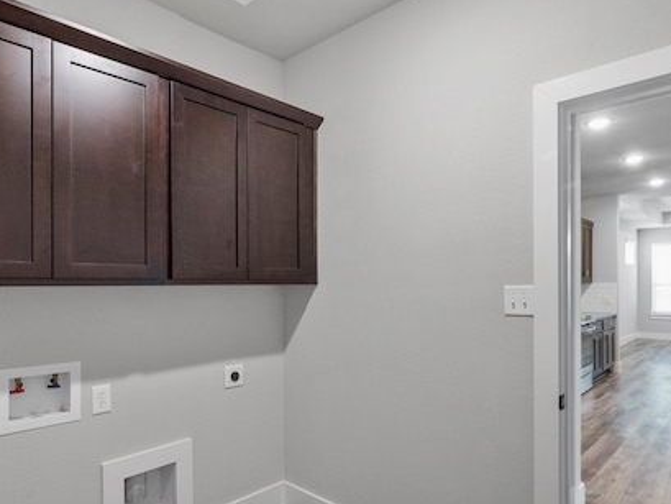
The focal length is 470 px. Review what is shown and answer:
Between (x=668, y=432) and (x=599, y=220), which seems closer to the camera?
(x=668, y=432)

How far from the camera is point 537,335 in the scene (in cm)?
175

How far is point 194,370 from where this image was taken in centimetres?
237

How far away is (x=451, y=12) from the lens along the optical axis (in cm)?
208

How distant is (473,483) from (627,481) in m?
1.93

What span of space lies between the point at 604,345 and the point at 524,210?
5623 millimetres

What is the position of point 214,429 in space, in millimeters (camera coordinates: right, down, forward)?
(-636, 935, 2423)

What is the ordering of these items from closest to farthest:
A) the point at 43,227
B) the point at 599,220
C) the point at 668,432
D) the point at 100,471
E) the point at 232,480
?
the point at 43,227 < the point at 100,471 < the point at 232,480 < the point at 668,432 < the point at 599,220

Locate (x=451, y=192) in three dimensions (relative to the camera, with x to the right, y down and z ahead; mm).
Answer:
(507, -252, 2049)

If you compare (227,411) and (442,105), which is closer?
(442,105)

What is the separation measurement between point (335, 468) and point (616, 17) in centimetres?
234

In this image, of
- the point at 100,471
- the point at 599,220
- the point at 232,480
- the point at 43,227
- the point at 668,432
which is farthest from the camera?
the point at 599,220

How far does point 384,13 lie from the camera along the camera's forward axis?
2337 millimetres

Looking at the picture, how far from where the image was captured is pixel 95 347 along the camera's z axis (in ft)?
6.70

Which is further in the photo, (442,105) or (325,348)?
(325,348)

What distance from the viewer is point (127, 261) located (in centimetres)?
187

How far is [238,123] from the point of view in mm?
2275

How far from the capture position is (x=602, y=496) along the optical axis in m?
2.90

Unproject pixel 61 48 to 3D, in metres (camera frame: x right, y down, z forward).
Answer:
(-0.99, -0.73, 1.75)

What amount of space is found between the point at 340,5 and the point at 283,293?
5.06 ft

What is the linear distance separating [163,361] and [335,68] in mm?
1760

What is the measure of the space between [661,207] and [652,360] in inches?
120

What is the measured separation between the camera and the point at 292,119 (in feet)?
8.25
